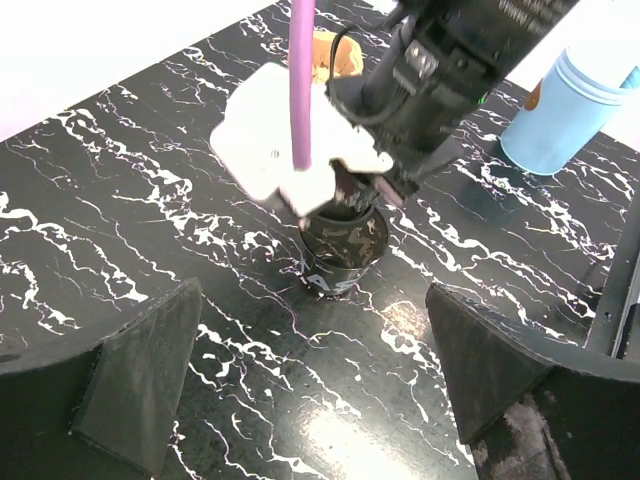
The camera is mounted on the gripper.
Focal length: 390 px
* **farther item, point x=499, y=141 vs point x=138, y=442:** point x=499, y=141
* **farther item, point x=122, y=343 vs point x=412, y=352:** point x=412, y=352
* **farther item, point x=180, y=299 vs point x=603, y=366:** point x=180, y=299
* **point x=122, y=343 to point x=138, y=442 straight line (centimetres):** 2.9
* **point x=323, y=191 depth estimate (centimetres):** 15.2
